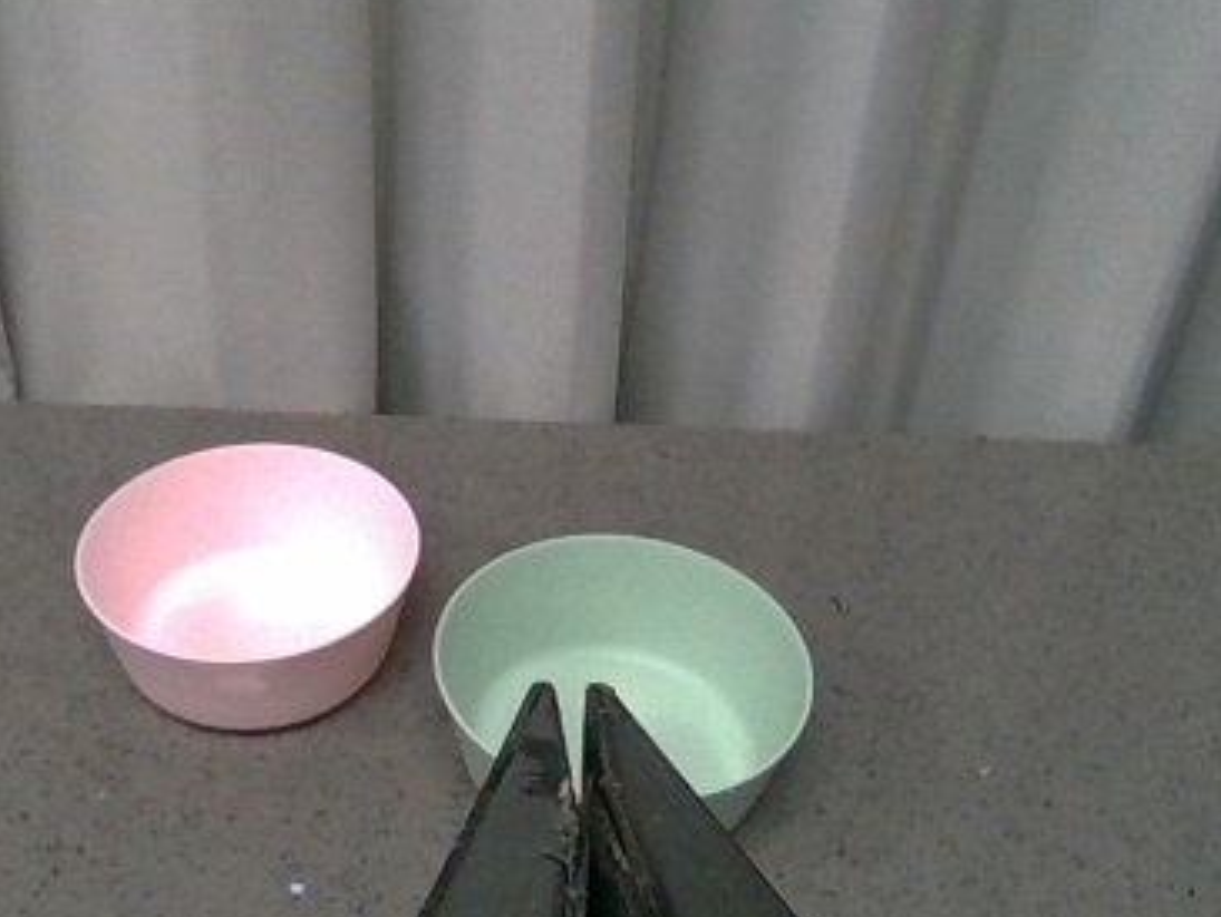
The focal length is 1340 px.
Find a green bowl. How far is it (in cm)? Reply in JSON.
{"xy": [627, 657], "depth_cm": 47.5}
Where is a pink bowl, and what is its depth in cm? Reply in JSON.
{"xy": [249, 577], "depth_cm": 52.2}
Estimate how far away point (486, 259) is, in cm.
60.6
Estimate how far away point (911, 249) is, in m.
0.620
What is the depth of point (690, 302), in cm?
63.5
